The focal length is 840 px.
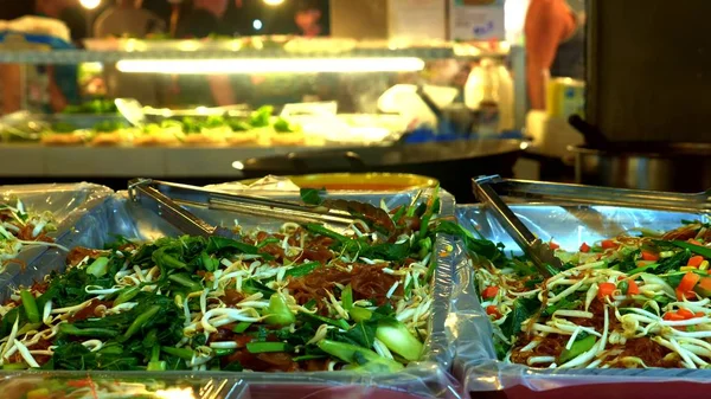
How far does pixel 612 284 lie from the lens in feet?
5.36

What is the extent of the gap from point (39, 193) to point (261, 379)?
5.74ft

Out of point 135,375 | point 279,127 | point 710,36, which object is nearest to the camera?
point 135,375

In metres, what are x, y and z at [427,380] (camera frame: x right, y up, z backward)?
(0.10, -0.26, -1.22)

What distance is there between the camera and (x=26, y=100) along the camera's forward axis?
587 cm

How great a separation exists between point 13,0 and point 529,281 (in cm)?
581

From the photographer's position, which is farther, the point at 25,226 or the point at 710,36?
the point at 710,36

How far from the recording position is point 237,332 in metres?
1.49

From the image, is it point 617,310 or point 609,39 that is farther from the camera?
point 609,39

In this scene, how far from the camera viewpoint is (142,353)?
1.45 meters

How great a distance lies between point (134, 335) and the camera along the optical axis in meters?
1.50

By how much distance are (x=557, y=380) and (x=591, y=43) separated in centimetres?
329

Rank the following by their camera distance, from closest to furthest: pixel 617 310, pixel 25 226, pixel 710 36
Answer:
pixel 617 310
pixel 25 226
pixel 710 36

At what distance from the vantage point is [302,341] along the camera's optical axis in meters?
1.45

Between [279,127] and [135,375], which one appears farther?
[279,127]

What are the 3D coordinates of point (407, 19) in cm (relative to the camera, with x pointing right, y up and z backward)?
(35, 121, -562)

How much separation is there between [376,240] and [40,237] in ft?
2.92

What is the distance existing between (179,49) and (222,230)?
11.3ft

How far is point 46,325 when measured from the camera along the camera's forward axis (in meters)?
1.64

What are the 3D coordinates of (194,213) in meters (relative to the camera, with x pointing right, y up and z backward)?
(-0.47, -0.04, -2.48)

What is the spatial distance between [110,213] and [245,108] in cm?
328

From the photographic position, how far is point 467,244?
2047mm

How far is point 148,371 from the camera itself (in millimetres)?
1283
